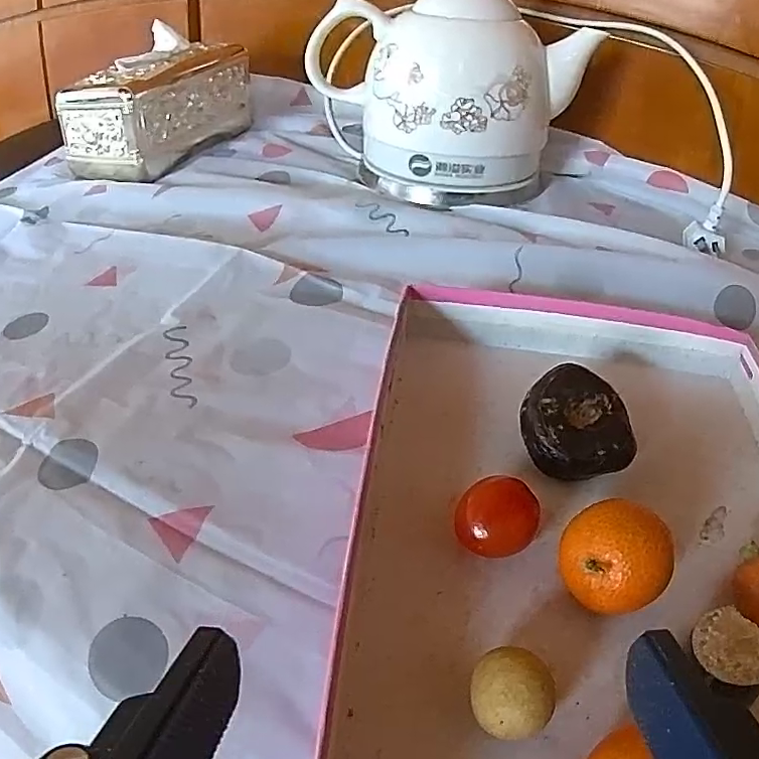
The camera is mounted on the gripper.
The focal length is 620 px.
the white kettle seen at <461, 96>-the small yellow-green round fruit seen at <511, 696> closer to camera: The small yellow-green round fruit.
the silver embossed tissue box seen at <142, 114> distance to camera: 425 mm.
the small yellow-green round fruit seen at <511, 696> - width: 24 mm.
